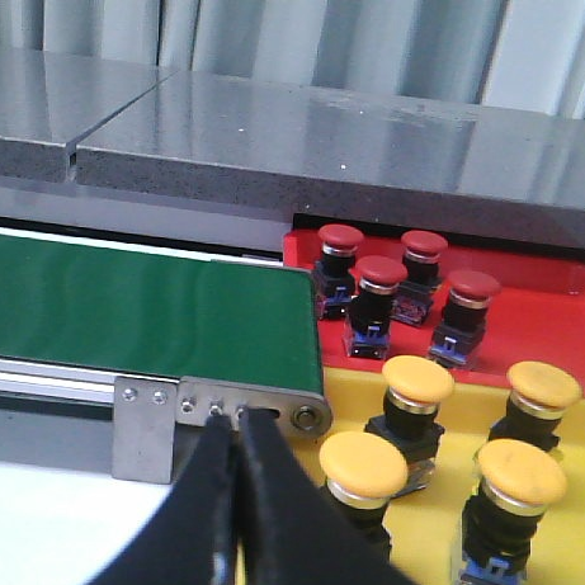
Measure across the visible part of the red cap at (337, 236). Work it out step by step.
True span: about 3.6 cm
Endpoints: (319, 236), (363, 236)
Apparent span = 363 - 319 = 44 px
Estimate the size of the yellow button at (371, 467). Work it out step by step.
True span: about 3.8 cm
Endpoints: (320, 450), (406, 479)
Apparent span = sqrt((406 - 320)^2 + (479 - 450)^2) = 91 px
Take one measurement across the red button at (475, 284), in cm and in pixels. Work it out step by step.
True span: about 3.5 cm
Endpoints: (450, 282), (501, 287)
Apparent span = sqrt((501 - 450)^2 + (287 - 282)^2) = 51 px
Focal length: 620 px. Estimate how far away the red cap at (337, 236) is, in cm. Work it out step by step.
Distance = focal length * true span / apparent span = 620 * 3.6 / 44 = 50.7 cm
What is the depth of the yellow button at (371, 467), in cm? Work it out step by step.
Distance = focal length * true span / apparent span = 620 * 3.8 / 91 = 25.9 cm
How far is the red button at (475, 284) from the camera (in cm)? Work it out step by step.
Distance = focal length * true span / apparent span = 620 * 3.5 / 51 = 42.5 cm
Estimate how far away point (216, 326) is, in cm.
37.6
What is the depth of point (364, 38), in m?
1.15
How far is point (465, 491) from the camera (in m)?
0.37
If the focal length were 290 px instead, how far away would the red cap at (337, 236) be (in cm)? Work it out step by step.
Distance = focal length * true span / apparent span = 290 * 3.6 / 44 = 23.7 cm
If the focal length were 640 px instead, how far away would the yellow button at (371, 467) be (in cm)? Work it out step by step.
Distance = focal length * true span / apparent span = 640 * 3.8 / 91 = 26.7 cm
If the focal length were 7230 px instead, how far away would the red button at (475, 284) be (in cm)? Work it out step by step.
Distance = focal length * true span / apparent span = 7230 * 3.5 / 51 = 496.2 cm
